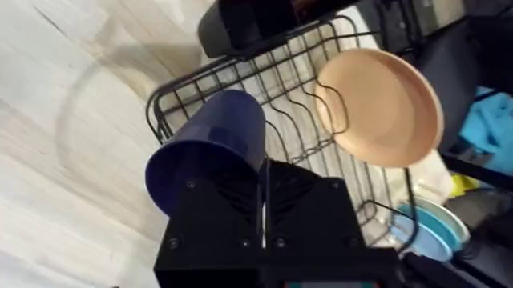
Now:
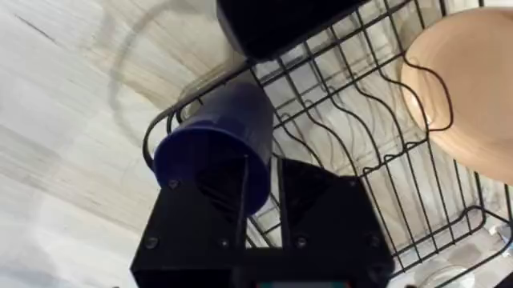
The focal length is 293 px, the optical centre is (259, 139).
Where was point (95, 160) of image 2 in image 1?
[76, 136]
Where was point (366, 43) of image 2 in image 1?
[293, 68]
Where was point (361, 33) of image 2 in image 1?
[290, 61]
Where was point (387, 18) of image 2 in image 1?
[306, 54]
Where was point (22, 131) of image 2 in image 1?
[14, 104]
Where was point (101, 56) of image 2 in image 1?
[99, 50]
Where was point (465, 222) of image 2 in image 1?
[363, 213]
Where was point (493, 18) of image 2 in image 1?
[364, 54]
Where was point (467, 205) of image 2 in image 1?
[364, 198]
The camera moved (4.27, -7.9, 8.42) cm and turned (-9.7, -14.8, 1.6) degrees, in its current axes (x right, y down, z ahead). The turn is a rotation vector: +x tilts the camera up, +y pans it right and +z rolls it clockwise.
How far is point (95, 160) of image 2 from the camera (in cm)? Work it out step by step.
In image 1: (76, 136)
Lens distortion: small
Without the rotation = (76, 136) rotated by (9.7, 14.8, -1.6) degrees = (166, 92)
Shift in x = 166 - 95 = 71 px
Pixels from centre = 166 - 259 = -93 px
Depth = (focal length * move right - pixels from centre * move ahead) / shift = (293 * 4.27 - (-93) * 8.42) / 71 = (1251.11 - (-783.06)) / 71 = 2034.17 / 71 = 28.7 cm
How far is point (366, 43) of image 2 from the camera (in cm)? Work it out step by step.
In image 1: (293, 68)
Lens distortion: small
Without the rotation = (293, 68) rotated by (9.7, 14.8, -1.6) degrees = (376, 3)
Shift in y = 3 - 43 = -40 px
Pixels from centre = 3 - 139 = -136 px
Depth = (focal length * move down - pixels from centre * move ahead) / shift = (293 * (-7.9) - (-136) * 8.42) / (-40) = (-2314.7 - (-1145.12)) / (-40) = -1169.58 / (-40) = 29.2 cm
